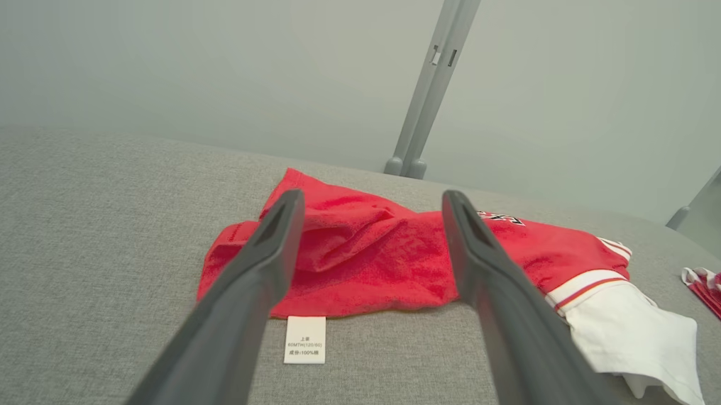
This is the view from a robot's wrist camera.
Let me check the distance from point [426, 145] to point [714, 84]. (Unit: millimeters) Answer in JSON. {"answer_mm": 720}
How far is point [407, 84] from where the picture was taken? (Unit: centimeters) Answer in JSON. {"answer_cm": 67}
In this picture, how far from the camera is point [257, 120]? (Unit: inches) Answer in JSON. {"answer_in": 26}
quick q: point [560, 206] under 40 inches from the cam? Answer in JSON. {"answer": true}
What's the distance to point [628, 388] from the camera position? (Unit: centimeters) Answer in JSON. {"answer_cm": 27}
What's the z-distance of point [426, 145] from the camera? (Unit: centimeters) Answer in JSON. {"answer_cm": 77}
